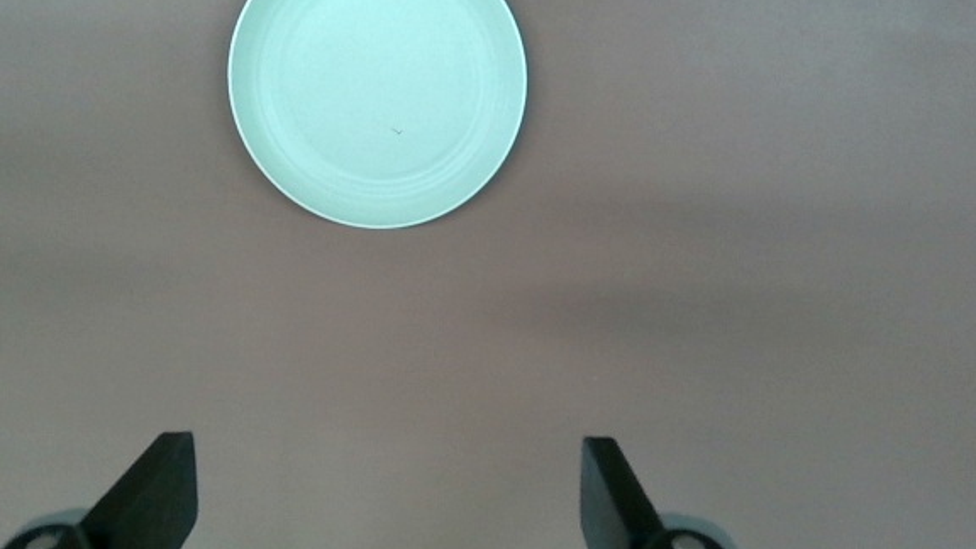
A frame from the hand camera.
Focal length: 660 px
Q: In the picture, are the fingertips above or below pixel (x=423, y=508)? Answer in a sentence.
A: In the picture, the fingertips are above pixel (x=423, y=508).
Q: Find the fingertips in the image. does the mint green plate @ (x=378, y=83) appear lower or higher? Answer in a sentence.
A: In the image, the mint green plate @ (x=378, y=83) appears higher than the fingertips.
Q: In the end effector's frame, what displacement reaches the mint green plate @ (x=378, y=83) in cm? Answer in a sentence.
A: I'd say 3.2 centimeters to the left, 11.9 centimeters up and 36.9 centimeters forward.
